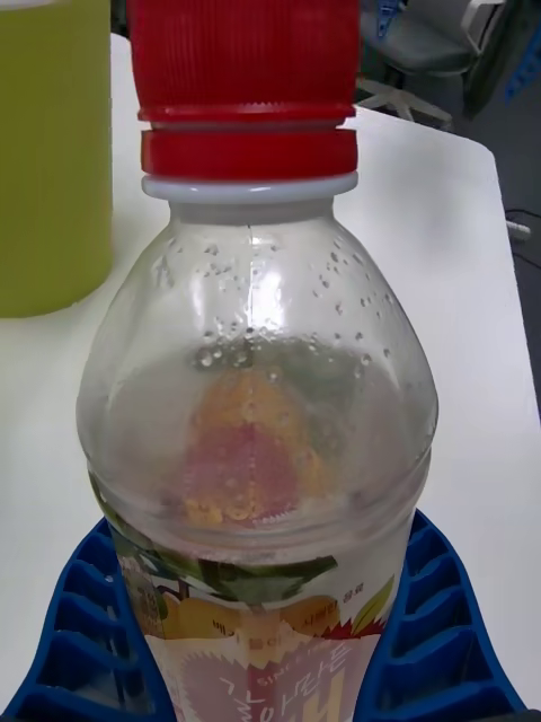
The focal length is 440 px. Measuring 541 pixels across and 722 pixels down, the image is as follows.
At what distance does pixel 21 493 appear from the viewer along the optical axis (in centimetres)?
29.2

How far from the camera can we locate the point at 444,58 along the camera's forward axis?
2095 mm

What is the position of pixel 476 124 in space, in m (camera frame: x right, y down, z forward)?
(1.177, -1.355, 2.492)

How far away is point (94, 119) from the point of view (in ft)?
0.927

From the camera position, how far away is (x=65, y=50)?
0.233 m

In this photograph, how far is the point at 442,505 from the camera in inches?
13.37

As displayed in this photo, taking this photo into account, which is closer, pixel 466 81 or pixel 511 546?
pixel 511 546

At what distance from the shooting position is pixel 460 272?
0.509 meters

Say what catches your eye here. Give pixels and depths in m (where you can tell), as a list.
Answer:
- green bin [52,158]: 0.273 m
- bottle [259,429]

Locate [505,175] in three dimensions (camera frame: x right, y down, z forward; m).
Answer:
(1.197, -0.951, 2.223)

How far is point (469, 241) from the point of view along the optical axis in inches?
21.59

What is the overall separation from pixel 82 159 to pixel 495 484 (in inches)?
15.46

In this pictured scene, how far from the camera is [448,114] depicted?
2.397m

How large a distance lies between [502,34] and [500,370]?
92.61 inches

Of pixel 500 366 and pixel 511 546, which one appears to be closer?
pixel 511 546

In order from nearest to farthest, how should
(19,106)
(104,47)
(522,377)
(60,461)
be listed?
(19,106), (104,47), (60,461), (522,377)

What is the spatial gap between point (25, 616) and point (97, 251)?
267 millimetres

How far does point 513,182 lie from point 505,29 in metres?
0.659
